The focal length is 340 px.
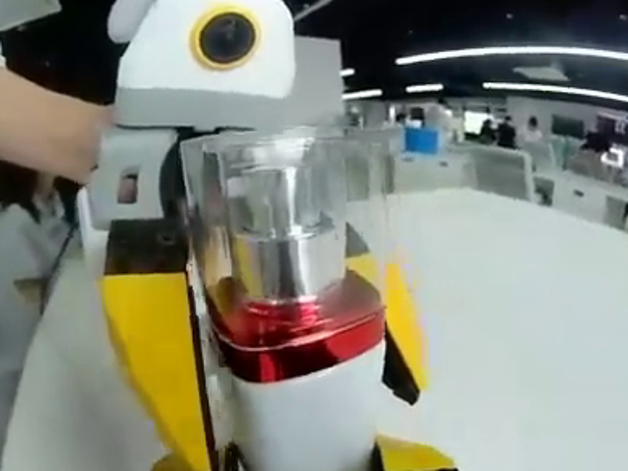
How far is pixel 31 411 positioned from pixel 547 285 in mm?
565

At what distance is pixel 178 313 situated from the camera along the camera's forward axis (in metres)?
0.084

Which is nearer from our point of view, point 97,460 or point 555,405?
point 97,460

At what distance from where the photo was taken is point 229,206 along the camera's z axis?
65mm

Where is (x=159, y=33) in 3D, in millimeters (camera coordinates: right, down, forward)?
(-55, -78, 103)

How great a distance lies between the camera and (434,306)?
12.90 inches

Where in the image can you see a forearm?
(18, 120)

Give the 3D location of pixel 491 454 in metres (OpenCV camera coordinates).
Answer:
(0.106, 0.122, 0.150)

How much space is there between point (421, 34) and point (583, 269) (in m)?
4.792

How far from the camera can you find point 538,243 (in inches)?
20.90

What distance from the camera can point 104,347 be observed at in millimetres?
273

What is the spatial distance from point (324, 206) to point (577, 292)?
1.443ft

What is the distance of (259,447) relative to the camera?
69 millimetres

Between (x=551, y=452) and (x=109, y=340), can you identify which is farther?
(x=109, y=340)

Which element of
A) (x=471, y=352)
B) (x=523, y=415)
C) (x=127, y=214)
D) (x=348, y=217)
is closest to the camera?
(x=348, y=217)

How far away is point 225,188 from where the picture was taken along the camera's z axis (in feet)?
0.212

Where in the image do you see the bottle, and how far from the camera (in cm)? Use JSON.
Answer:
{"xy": [293, 322], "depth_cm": 6.5}

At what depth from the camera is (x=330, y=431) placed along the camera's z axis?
0.069 metres

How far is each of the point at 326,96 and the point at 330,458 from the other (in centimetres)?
492.8
